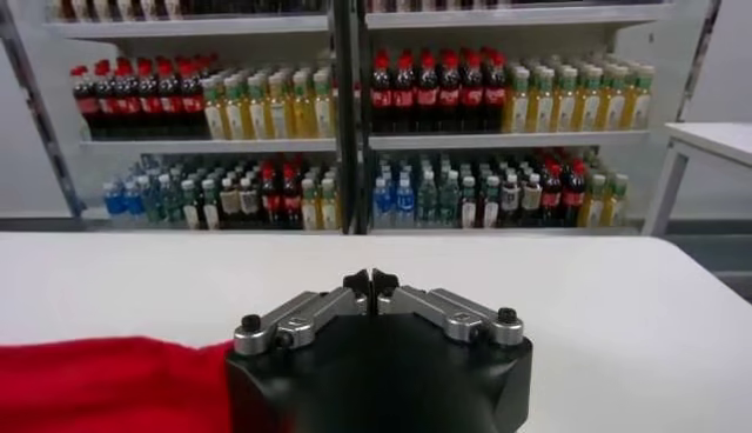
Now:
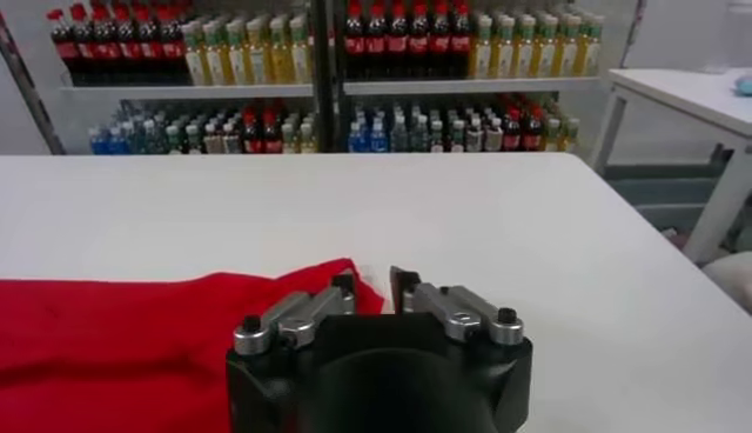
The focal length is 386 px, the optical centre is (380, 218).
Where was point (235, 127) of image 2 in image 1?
[253, 182]
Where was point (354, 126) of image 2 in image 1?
[379, 182]
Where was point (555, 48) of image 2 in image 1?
[599, 100]
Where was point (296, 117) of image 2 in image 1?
[317, 171]
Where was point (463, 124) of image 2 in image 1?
[498, 180]
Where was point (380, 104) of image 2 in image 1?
[406, 157]
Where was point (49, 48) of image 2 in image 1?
[71, 104]
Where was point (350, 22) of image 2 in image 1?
[377, 75]
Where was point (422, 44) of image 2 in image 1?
[453, 96]
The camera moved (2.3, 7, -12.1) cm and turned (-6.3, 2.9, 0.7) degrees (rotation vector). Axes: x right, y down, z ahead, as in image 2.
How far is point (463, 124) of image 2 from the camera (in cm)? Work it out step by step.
Same point in image 1: (498, 180)
Lens distortion: small
With the camera's turn undone = (498, 180) rotated by (6.3, -2.9, -0.7) degrees = (478, 136)
Parallax in x = 478 − 463 = 15 px
Pixels from centre = 478 − 380 = 98 px
Depth = (focal length × move right − pixels from centre × move ahead) ÷ parallax = (386 × 2.3 − 98 × (-12.1)) ÷ 15 = (887.8 − (-1185.8)) ÷ 15 = 2073.6 ÷ 15 = 138.2 cm
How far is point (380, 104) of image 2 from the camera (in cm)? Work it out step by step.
Same point in image 1: (406, 157)
Lens distortion: small
With the camera's turn undone = (406, 157) rotated by (6.3, -2.9, -0.7) degrees = (386, 113)
Parallax in y = 113 − 104 = 9 px, too small to triangulate
Depth by eye ≈ 155.9 cm
